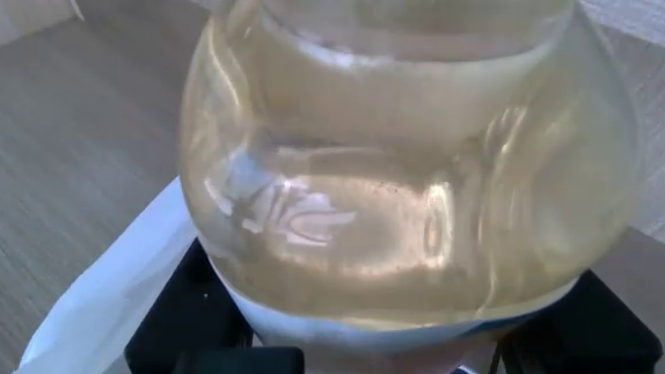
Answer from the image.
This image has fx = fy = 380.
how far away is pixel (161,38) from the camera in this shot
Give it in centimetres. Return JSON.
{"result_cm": 54.4}
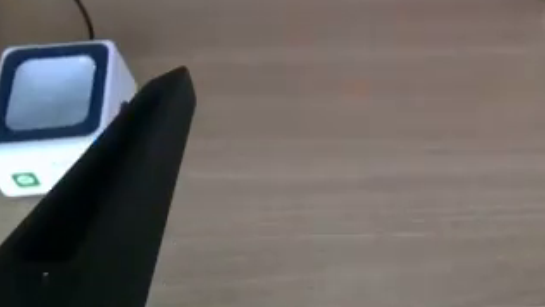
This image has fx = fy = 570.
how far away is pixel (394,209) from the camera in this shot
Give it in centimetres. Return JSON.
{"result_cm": 47.1}
